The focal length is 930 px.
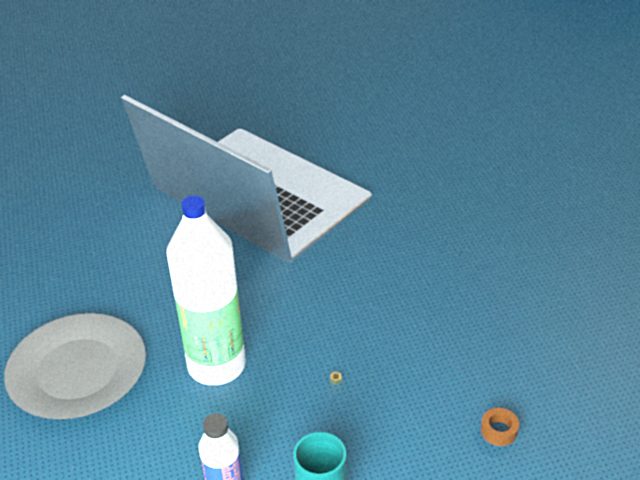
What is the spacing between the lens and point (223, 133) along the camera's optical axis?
1.871 meters

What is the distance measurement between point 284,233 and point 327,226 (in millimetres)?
130

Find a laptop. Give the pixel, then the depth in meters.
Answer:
[245, 183], 1.485 meters

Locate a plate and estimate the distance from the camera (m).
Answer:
[74,366], 1.408 m

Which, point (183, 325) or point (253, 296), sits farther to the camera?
point (253, 296)

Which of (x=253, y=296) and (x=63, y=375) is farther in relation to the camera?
(x=253, y=296)

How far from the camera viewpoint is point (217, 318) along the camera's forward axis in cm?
129.2

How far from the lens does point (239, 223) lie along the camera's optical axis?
159.8 centimetres

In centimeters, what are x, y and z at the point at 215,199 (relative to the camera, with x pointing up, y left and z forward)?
(7.0, 18.0, 159.9)

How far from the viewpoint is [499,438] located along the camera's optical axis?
1274 mm

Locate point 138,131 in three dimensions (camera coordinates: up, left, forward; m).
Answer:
(0.190, 0.317, 1.626)

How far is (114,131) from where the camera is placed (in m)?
1.886

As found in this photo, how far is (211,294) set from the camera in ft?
4.134

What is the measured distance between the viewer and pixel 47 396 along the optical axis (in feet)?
4.474

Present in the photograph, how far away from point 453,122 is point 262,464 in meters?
0.887

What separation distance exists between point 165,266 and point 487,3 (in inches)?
44.81

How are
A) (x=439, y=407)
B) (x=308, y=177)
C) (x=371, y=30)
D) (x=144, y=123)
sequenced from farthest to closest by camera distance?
1. (x=371, y=30)
2. (x=308, y=177)
3. (x=144, y=123)
4. (x=439, y=407)

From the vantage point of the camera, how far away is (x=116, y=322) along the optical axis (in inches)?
57.53

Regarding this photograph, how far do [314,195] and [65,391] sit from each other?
57.4cm
